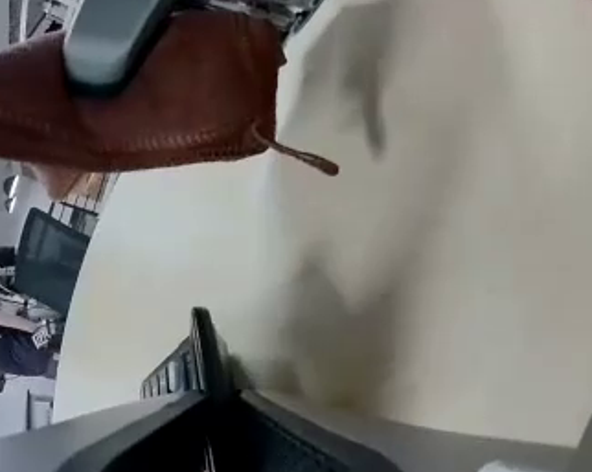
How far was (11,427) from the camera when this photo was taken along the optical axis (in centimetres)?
229.7

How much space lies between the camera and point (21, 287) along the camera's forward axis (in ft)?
2.830

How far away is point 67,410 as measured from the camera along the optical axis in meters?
0.400

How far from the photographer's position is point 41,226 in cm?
85.2

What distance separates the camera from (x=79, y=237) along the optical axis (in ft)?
3.095
